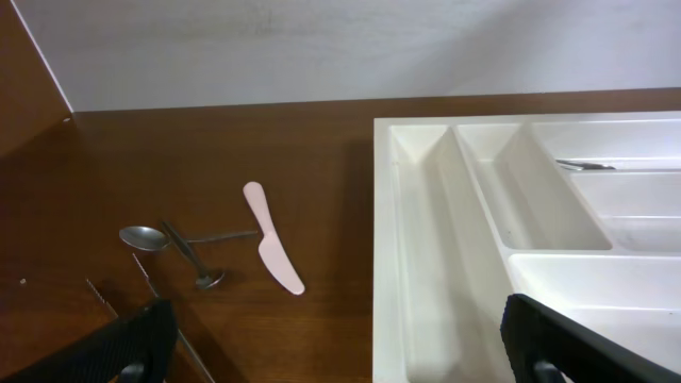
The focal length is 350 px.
Hey, quick one: is the utensil at <150, 283> or the handle at <253, 192> farther from the gripper's fingertips? Answer: the handle
For the gripper to distance itself from the pale plastic knife at <270, 249>, does it need to move left or right? Answer: right
